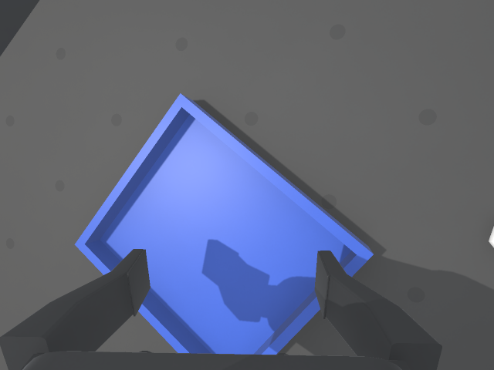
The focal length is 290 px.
Q: Does the spot at (352, 166) appear on the left or right relative to the tool tip?
a) left b) right
A: b) right
Q: In the gripper frame, how far must I translate up or down so I'm aligned with the spot at (352, 166)?
a) up: 4.0cm b) down: 4.0cm
A: a) up: 4.0cm
Q: I need the offset from my fingertips to the spot at (404, 94) along my own left/right, up/down and forward/back axes.
a) right: 8.1cm / down: 7.4cm / forward: 3.4cm b) left: 8.1cm / down: 7.4cm / forward: 3.4cm c) left: 8.1cm / up: 7.4cm / forward: 3.4cm d) right: 8.1cm / up: 7.4cm / forward: 3.4cm
A: d) right: 8.1cm / up: 7.4cm / forward: 3.4cm
Q: Move the jaws to point at the spot at (16, 102): how far each way?
a) right: 15.1cm / up: 6.8cm b) left: 15.1cm / down: 6.8cm c) right: 15.1cm / down: 6.8cm d) left: 15.1cm / up: 6.8cm
A: d) left: 15.1cm / up: 6.8cm
Q: how far left-right is the tray @ (218, 239) relative to the hand
A: Left: 1.0cm.
Q: Teleop check — nudging the hand 1cm forward, would it still be short of the tray @ (218, 239)?
a) Yes b) No
A: a) Yes
